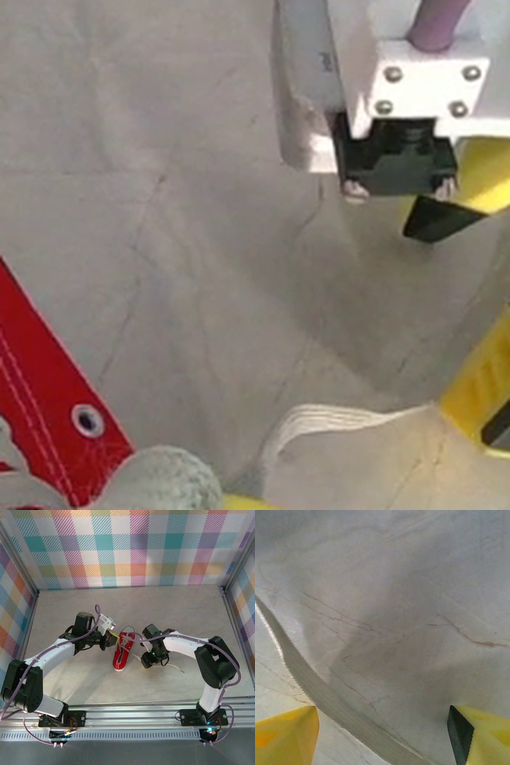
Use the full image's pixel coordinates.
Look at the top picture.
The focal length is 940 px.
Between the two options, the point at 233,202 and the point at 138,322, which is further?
the point at 233,202

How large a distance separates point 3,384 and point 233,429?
0.265ft

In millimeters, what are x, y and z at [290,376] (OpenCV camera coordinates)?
(10, 35, 274)

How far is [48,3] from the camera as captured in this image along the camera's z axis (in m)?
0.298

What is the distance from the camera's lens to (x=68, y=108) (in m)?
0.284

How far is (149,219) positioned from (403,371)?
3.51 inches

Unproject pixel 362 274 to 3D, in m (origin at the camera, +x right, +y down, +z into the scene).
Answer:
(0.033, 0.006, 0.300)

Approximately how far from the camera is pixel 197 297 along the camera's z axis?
0.273 m

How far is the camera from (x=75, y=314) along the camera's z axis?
0.256 meters

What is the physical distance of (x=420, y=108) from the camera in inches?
7.22

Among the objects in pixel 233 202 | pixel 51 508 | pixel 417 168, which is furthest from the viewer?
pixel 233 202

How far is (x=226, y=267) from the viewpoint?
11.08 inches

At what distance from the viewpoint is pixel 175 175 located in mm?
289

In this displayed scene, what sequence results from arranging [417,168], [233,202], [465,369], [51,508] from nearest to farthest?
1. [51,508]
2. [417,168]
3. [465,369]
4. [233,202]

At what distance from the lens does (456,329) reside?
12.00 inches

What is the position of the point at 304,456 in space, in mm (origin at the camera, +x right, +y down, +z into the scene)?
(14, 55, 265)

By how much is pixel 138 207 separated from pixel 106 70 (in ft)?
0.161

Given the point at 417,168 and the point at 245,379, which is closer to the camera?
the point at 417,168

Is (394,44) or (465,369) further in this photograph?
(465,369)

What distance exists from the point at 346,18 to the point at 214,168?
112 millimetres

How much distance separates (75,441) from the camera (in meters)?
0.200

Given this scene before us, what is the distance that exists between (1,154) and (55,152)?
0.016 metres

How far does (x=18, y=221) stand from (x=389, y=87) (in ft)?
0.412
